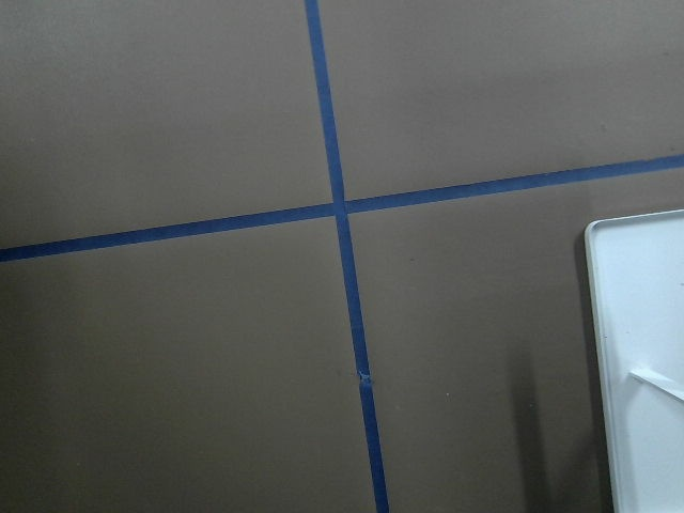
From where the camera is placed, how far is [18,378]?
39.0 cm

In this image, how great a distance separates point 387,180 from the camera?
378 millimetres

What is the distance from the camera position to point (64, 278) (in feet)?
1.266

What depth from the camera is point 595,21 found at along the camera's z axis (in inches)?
14.55

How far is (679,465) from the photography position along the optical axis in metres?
0.381

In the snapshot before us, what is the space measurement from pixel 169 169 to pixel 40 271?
0.425 feet

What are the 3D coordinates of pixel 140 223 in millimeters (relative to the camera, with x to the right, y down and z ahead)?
(-156, -27, 383)

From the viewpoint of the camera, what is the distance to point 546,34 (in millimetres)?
371

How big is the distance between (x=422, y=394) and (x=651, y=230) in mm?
213

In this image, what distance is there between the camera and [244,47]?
37.6 cm

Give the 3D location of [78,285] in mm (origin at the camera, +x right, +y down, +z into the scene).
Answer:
(-205, 21, 386)

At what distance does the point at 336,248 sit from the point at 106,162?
0.617ft

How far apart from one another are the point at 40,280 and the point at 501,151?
0.369 meters

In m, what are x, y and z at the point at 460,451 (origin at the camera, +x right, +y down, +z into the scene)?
(0.091, 0.149, 0.387)

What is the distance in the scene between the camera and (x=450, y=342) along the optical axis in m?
0.383

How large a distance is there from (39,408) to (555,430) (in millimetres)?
404

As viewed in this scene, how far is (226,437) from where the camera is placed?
0.389m

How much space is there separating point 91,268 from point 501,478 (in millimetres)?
358
